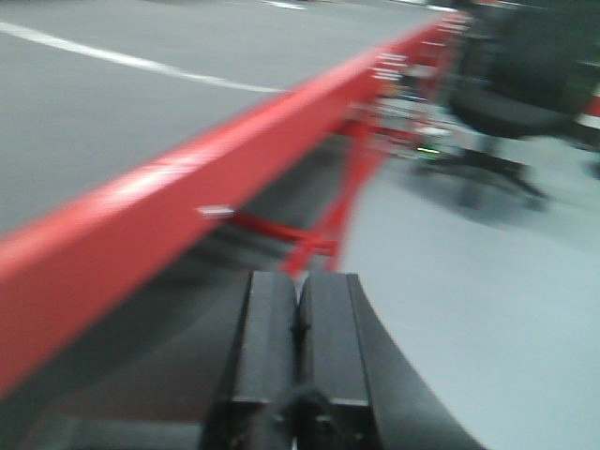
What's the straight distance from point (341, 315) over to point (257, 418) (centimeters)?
3.1
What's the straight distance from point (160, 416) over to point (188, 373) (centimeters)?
1.4
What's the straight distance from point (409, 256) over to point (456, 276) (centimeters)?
18.6
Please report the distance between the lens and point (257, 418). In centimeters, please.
7.5
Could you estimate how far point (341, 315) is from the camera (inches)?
3.9
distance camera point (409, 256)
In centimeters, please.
182.7
